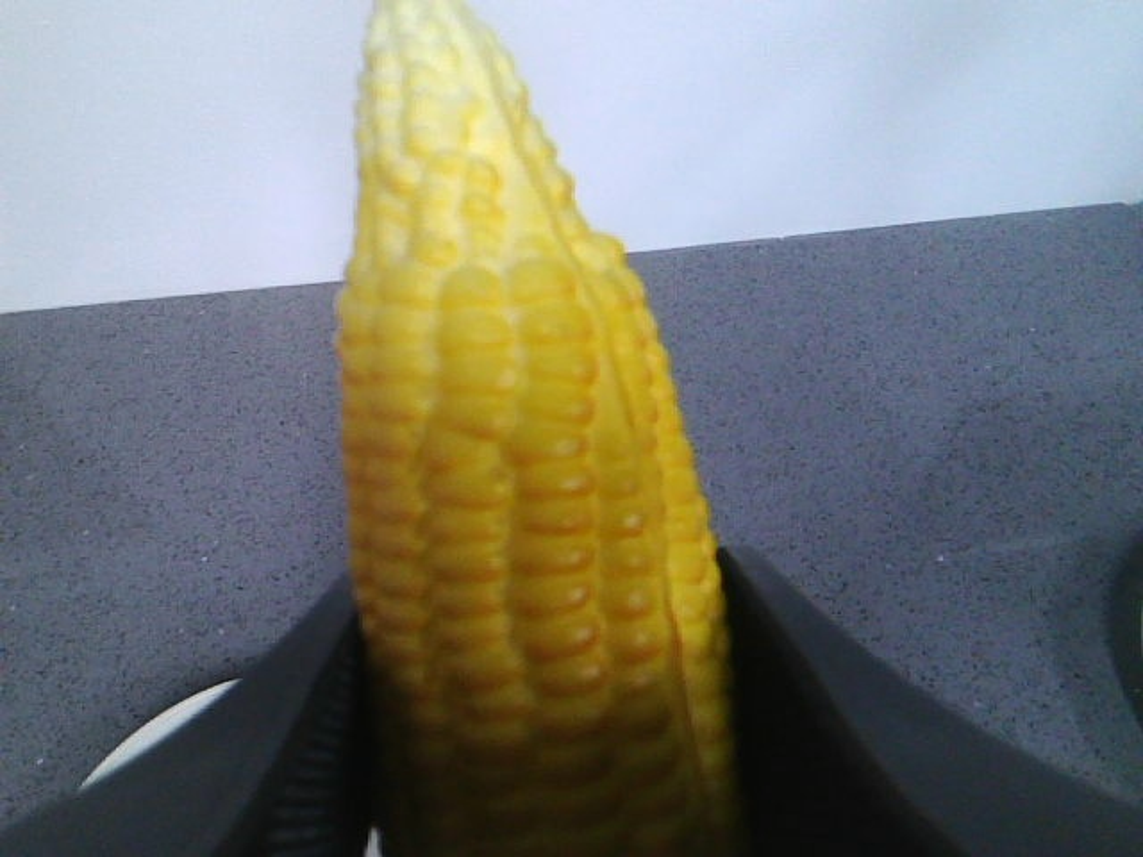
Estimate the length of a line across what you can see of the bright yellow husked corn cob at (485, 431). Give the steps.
Actual size ≈ 3.8 cm
Opposite edges: (345, 441), (678, 419)
Size in the image = √((678 − 345)² + (441 − 419)²) = 334 px
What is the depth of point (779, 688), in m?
0.091
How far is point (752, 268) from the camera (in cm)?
62.8
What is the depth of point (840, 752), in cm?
7.4
